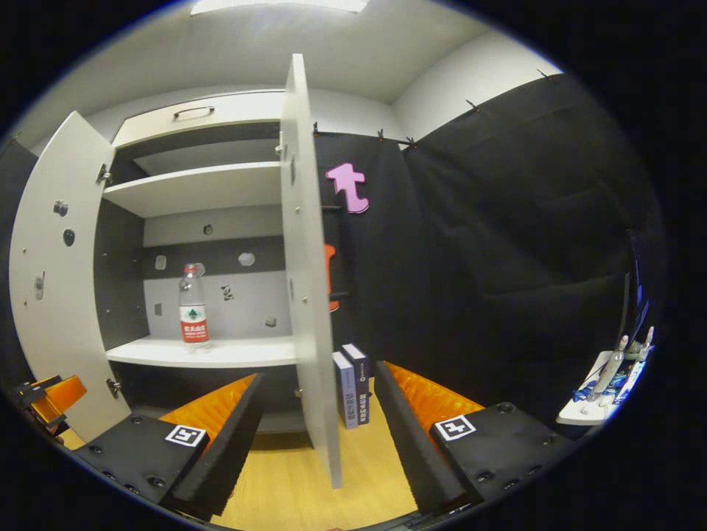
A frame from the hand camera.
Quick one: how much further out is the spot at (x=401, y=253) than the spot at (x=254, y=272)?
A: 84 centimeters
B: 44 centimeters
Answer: B
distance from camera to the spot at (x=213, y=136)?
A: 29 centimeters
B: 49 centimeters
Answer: B
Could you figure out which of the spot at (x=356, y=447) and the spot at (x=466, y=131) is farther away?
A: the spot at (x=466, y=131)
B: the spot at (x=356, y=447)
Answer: A
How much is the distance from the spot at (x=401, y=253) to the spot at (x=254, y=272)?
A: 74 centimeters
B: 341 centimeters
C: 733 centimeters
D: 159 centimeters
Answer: A
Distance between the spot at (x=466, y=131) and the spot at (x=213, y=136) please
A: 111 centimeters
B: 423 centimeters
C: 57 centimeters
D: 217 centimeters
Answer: A
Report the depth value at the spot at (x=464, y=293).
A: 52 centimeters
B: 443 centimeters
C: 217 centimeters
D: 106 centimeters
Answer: D
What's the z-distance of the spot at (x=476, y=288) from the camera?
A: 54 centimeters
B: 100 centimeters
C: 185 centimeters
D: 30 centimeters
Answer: B
